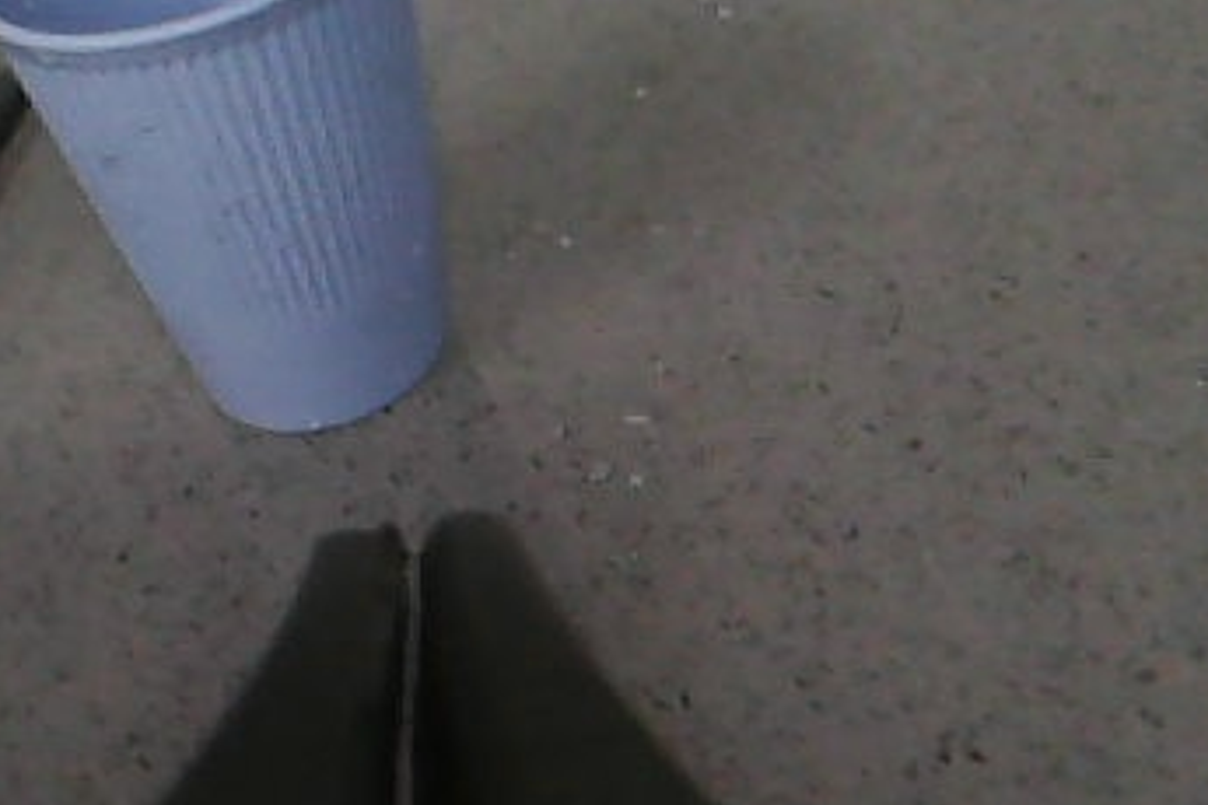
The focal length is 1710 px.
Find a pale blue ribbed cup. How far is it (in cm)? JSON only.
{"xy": [176, 43], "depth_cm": 27.8}
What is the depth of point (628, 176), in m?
0.403
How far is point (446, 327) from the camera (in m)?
0.372
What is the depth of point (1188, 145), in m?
0.368
